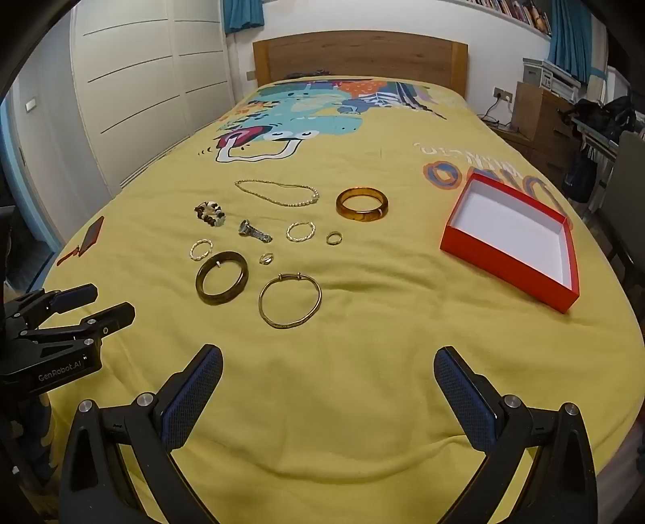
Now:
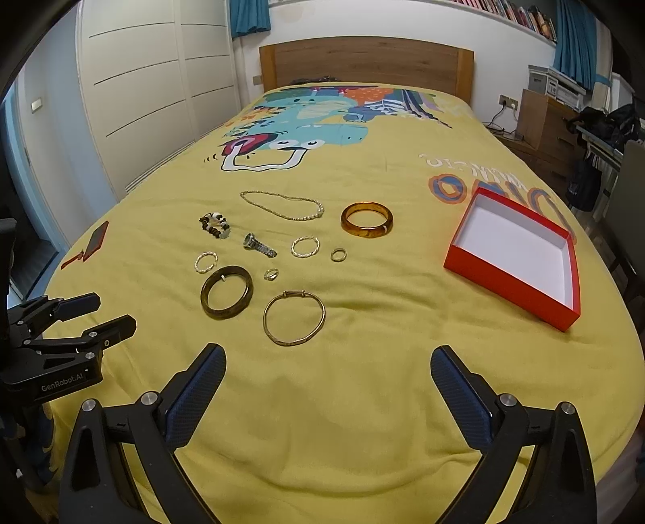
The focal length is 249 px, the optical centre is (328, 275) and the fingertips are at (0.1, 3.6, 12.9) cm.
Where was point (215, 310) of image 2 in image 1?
[209, 295]
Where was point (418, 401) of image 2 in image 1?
[419, 386]
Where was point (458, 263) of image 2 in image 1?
[455, 244]
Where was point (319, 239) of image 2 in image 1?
[314, 223]
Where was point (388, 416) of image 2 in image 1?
[388, 400]
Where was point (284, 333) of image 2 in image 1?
[279, 316]
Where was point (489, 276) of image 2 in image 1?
[486, 257]
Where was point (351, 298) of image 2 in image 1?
[348, 279]
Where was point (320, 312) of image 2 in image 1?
[316, 294]
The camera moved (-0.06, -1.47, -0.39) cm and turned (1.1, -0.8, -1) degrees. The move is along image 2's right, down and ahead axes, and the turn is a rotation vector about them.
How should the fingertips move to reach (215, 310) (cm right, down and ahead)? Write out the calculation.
In image 1: (209, 295)
Lens distortion: too large to triangulate
Estimated depth ≈ 27.3 cm
Right of the camera ≈ -13.5 cm
Down from the camera ≈ 4.2 cm
Offset = (right, down, depth) − fingertips = (-13.5, 4.2, 27.3) − (0.1, 3.6, 12.9) = (-13.6, 0.6, 14.4) cm
Between the fingers? no
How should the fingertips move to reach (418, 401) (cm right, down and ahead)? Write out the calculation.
In image 1: (419, 386)
Lens distortion: too large to triangulate
Estimated depth ≈ 18.6 cm
Right of the camera ≈ 7.8 cm
Down from the camera ≈ 11.0 cm
Offset = (right, down, depth) − fingertips = (7.8, 11.0, 18.6) − (0.1, 3.6, 12.9) = (7.7, 7.4, 5.7) cm
Between the fingers? no
